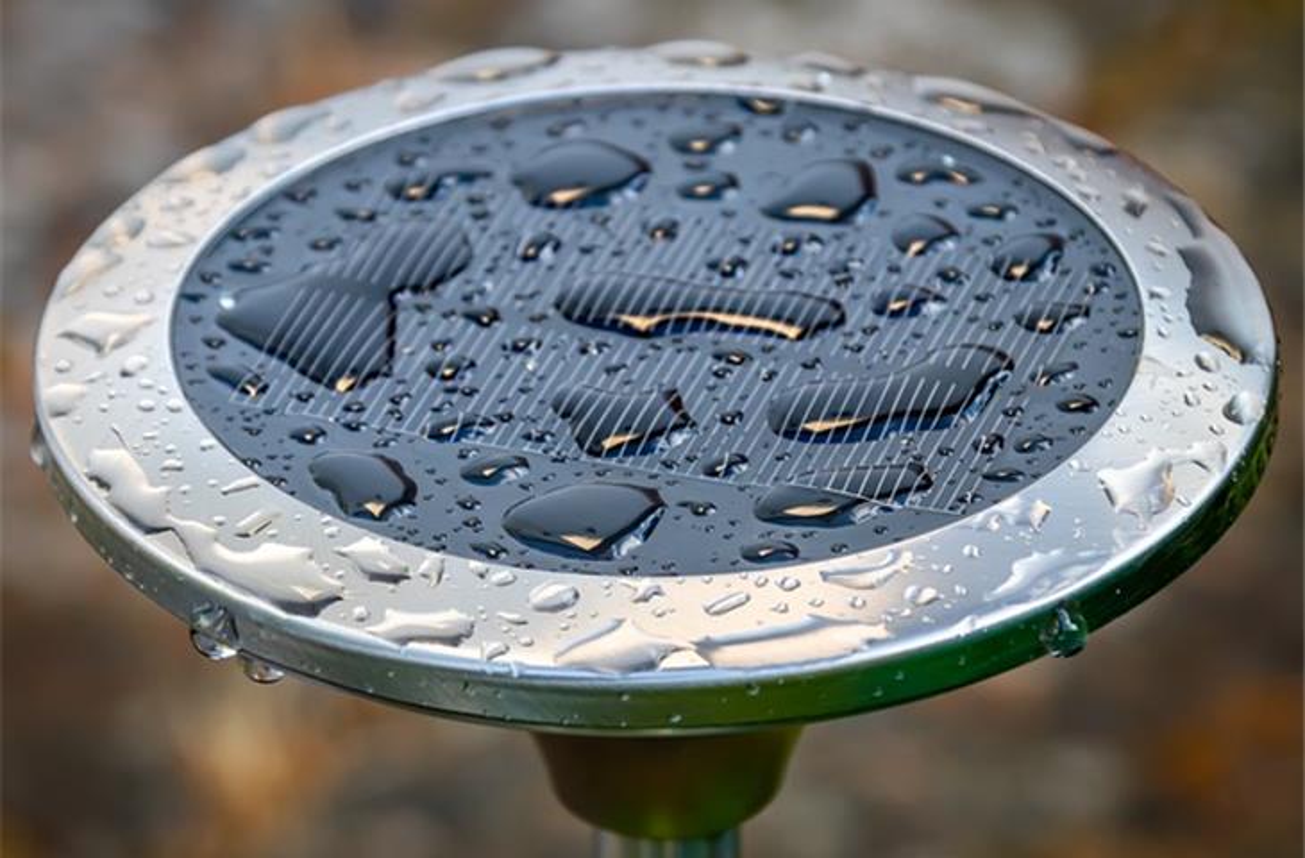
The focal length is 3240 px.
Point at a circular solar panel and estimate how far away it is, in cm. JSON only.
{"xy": [655, 392], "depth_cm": 28.9}
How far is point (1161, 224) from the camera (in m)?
0.312
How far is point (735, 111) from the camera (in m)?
0.339
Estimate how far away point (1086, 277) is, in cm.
30.4
